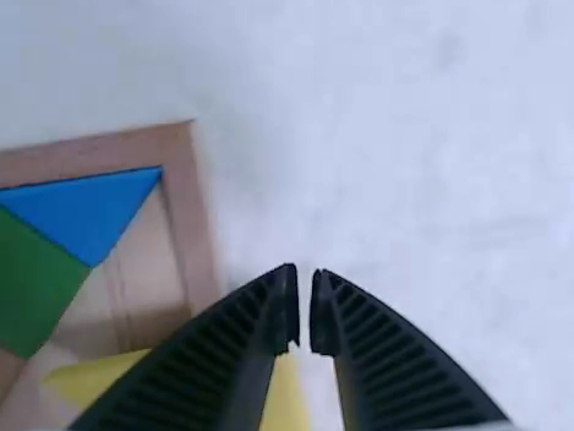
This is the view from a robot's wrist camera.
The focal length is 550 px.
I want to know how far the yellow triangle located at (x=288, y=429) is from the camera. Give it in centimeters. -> 16.6 centimeters
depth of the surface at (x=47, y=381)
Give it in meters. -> 0.174 meters
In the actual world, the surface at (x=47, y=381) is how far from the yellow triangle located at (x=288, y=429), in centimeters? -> 7.4 centimeters
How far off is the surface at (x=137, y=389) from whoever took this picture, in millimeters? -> 92 millimeters
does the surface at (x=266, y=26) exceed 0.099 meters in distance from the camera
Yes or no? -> yes
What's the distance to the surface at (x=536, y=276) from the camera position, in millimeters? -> 148 millimeters
